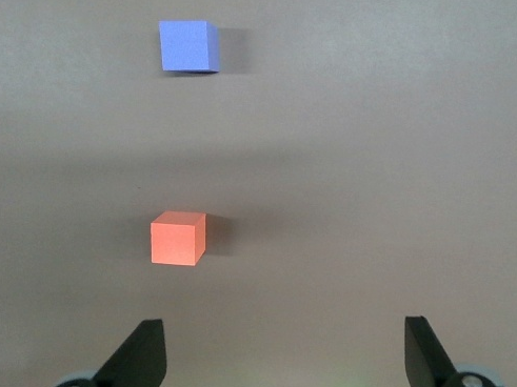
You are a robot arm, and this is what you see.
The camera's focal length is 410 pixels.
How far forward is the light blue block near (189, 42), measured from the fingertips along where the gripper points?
0.37 m.
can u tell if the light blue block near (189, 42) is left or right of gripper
Left.
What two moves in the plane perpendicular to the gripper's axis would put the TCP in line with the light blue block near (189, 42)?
0.14 m to the left, then 0.19 m up.
